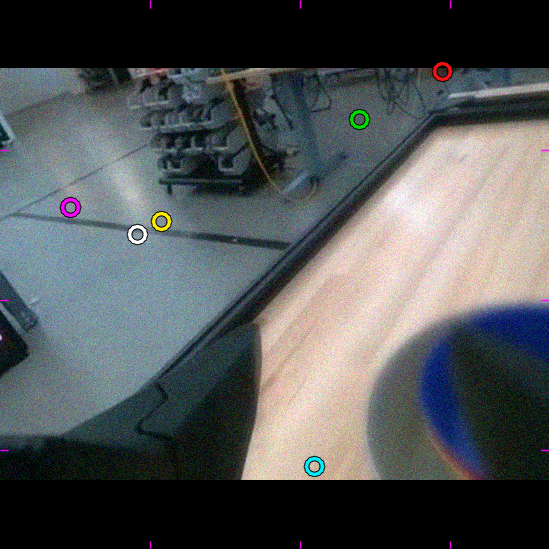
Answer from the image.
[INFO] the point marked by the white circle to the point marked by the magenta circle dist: 4 feet
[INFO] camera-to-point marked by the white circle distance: 10 feet
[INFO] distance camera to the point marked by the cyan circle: 1 foot
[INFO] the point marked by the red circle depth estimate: 12 feet
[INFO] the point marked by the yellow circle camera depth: 11 feet
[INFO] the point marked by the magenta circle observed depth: 13 feet
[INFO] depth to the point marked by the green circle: 13 feet
